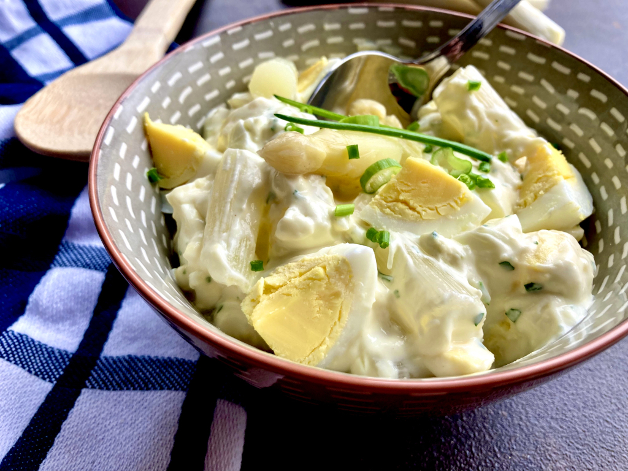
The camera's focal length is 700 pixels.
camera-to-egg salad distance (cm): 19.6
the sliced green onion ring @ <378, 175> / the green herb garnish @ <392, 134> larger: green herb garnish
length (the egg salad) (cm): 12.5
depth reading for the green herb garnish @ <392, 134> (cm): 21.2
